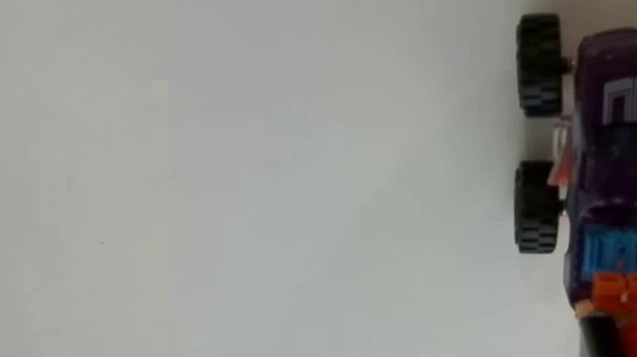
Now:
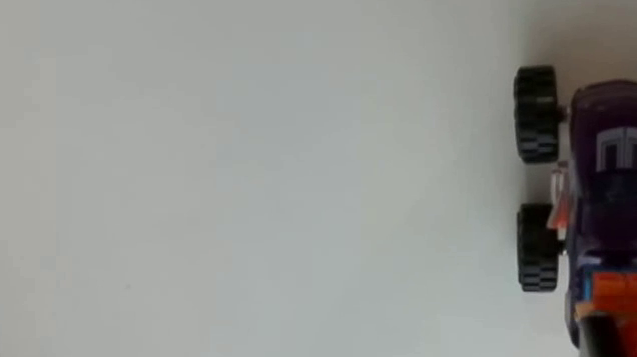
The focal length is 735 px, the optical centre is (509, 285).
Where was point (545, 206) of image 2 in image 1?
[546, 163]
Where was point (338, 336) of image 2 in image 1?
[321, 301]
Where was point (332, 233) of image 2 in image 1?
[319, 191]
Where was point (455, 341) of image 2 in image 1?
[445, 310]
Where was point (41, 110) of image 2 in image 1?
[11, 47]
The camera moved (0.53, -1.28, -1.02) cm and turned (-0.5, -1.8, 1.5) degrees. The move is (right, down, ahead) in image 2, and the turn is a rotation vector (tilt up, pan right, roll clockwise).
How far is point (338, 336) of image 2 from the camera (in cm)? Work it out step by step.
Match in image 1: (321, 301)
Lens distortion: small
Corrected for the turn = (321, 301) rotated by (0.5, 1.8, -1.5) degrees = (346, 299)
Parallax in y = 299 - 336 = -37 px
Pixels from centre = 299 - 285 = 14 px
Depth = (focal length × move down - pixels from centre × move ahead) / parallax = (735 × (-1.28) - 14 × (-1.02)) / (-37) = (-940.8 - (-14.28)) / (-37) = -926.52 / (-37) = 25.0 cm
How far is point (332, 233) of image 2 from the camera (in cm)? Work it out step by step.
Match in image 1: (319, 191)
Lens distortion: small
Corrected for the turn = (319, 191) rotated by (0.5, 1.8, -1.5) degrees = (341, 190)
Parallax in y = 190 - 233 = -43 px
Pixels from centre = 190 - 285 = -95 px
Depth = (focal length × move down - pixels from centre × move ahead) / parallax = (735 × (-1.28) - (-95) × (-1.02)) / (-43) = (-940.8 - 96.9) / (-43) = -1037.7 / (-43) = 24.1 cm
